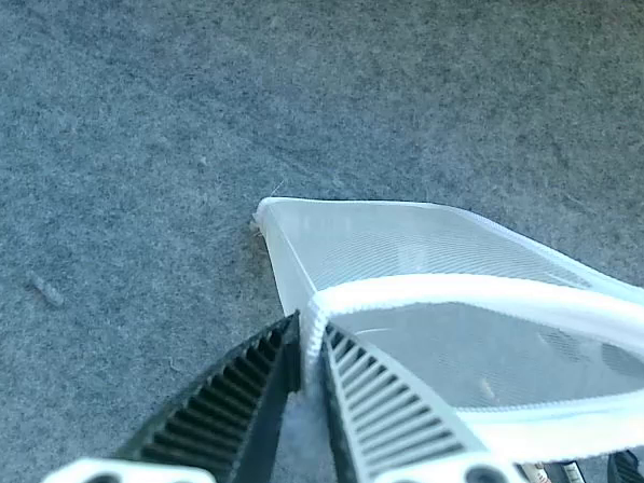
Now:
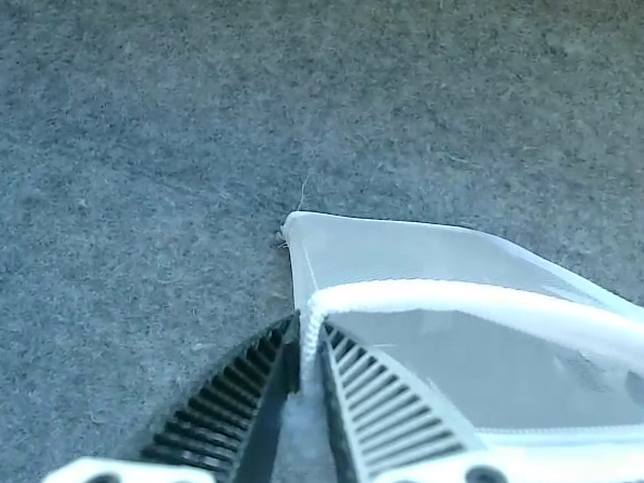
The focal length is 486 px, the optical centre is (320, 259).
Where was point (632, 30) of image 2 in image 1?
out of view
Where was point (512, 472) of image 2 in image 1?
on the gripper
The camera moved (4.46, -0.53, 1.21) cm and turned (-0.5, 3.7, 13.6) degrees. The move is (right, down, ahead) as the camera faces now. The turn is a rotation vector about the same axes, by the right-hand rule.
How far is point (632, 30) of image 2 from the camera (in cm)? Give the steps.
In image 1: out of view, so can't triangulate
Depth ≈ 36.5 cm
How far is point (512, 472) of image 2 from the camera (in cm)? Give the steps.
In image 1: it moves with the camera, so can't triangulate
Depth ≈ 7.5 cm
